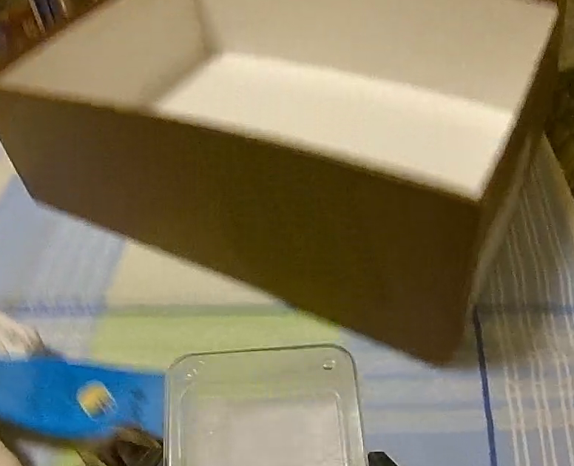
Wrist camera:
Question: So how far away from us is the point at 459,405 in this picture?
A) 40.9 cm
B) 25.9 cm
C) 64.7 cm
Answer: B)

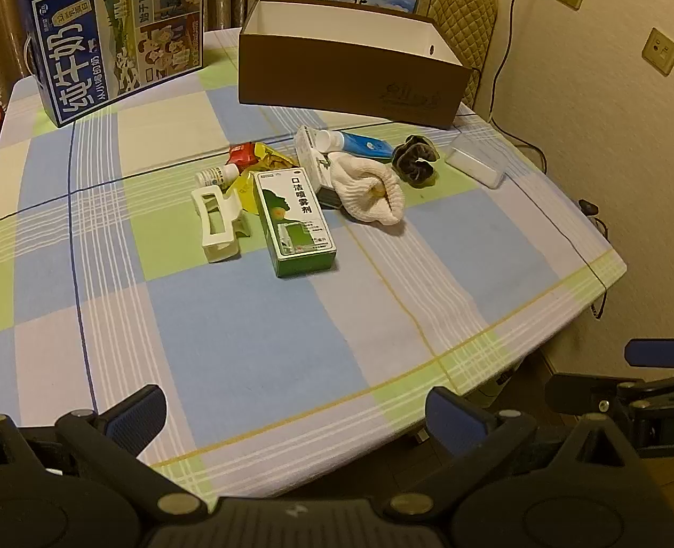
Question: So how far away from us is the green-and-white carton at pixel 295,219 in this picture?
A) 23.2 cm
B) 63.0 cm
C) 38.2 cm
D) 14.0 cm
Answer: C)

